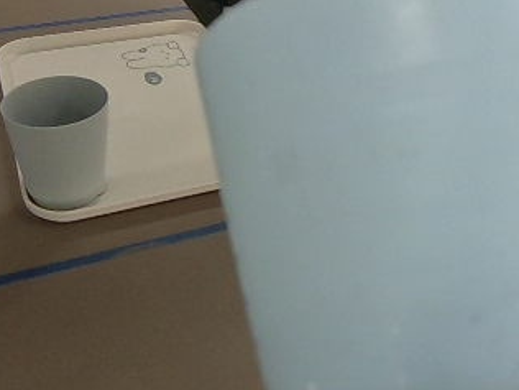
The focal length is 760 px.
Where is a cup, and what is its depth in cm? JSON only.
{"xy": [63, 175], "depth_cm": 56.6}
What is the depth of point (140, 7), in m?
0.922
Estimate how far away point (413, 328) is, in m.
0.120
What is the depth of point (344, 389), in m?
0.125
